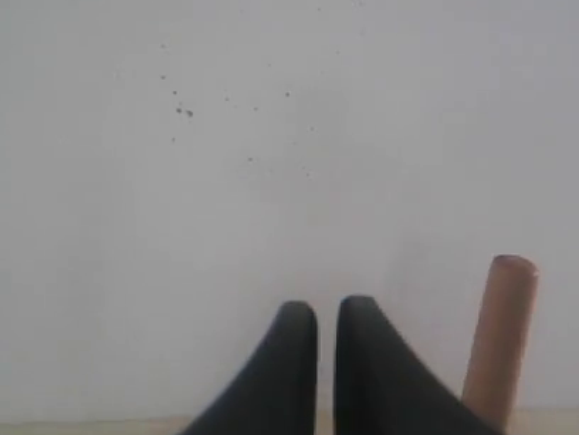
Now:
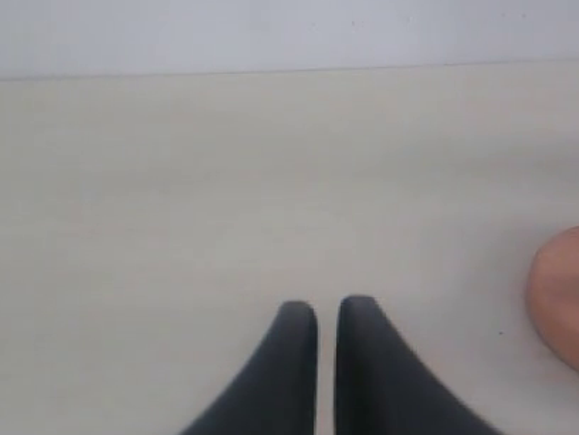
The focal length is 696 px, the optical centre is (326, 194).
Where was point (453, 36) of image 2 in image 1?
hidden
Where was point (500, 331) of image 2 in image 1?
out of view
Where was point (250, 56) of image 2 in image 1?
[63, 408]
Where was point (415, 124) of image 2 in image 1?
out of view
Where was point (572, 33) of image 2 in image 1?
hidden
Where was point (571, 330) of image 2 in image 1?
out of view
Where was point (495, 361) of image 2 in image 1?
out of view
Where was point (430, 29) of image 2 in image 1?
hidden
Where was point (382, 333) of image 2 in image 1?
on the gripper
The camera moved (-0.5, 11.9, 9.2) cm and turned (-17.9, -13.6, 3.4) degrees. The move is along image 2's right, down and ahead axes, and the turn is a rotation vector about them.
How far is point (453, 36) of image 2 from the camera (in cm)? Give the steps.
In image 1: hidden, so can't triangulate
Depth by eye ≈ 66.4 cm
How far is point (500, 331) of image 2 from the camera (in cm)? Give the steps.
In image 1: out of view, so can't triangulate
Depth by eye ≈ 36.6 cm
